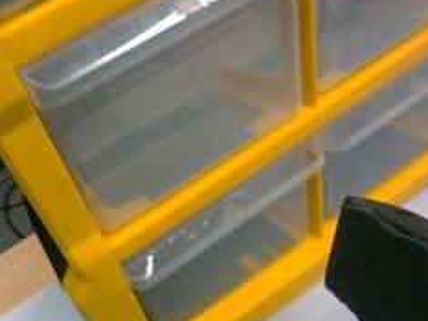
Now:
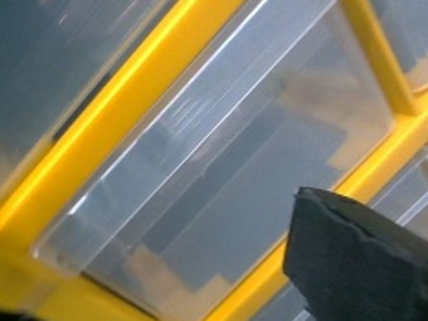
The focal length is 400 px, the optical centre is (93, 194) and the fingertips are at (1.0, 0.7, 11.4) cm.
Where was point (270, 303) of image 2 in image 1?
[176, 231]
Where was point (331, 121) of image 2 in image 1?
[254, 103]
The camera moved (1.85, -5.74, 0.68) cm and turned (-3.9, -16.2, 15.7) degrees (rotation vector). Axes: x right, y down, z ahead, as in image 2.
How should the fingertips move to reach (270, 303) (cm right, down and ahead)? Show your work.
Match in image 1: (176, 231)
Lens distortion: small
Corrected for the turn = (176, 231) rotated by (3.9, 16.2, -15.7) degrees = (307, 163)
Shift in y = 163 - 303 = -140 px
Pixels from centre = 163 - 194 = -31 px
Depth = (focal length * move down - pixels from centre * move ahead) / shift = (400 * (-5.74) - (-31) * 0.68) / (-140) = (-2296 - (-21.08)) / (-140) = -2274.92 / (-140) = 16.2 cm
Right of the camera = (x - centre x) * depth / focal length = (270 - 93) * 16.2 / 400 = 7.2 cm
Down from the camera = (y - centre y) * depth / focal length = (303 - 194) * 16.2 / 400 = 4.4 cm
From the fingertips = (right, down, depth) - fingertips = (7.2, 4.4, 16.2) - (1.0, 0.7, 11.4) = (6.2, 3.7, 4.8) cm
Between the fingers? no
